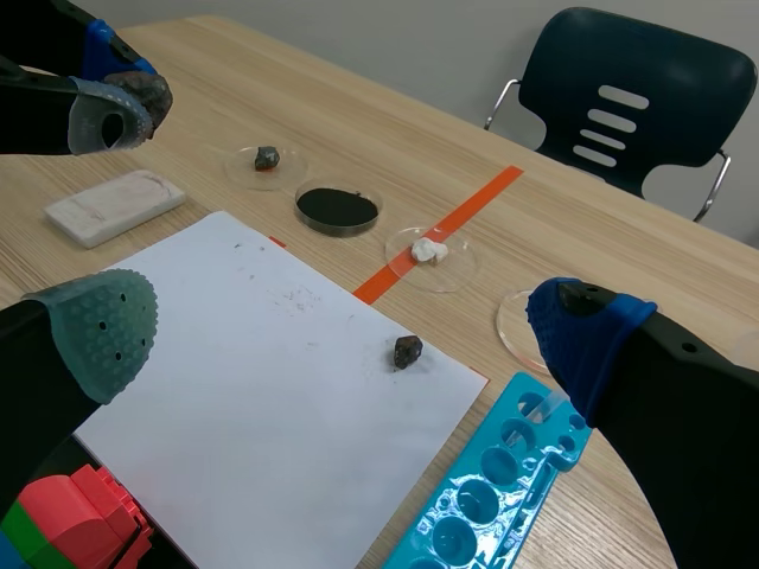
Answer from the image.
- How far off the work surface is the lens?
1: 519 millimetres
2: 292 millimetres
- 2
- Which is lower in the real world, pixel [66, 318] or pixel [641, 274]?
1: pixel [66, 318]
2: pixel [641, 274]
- 2
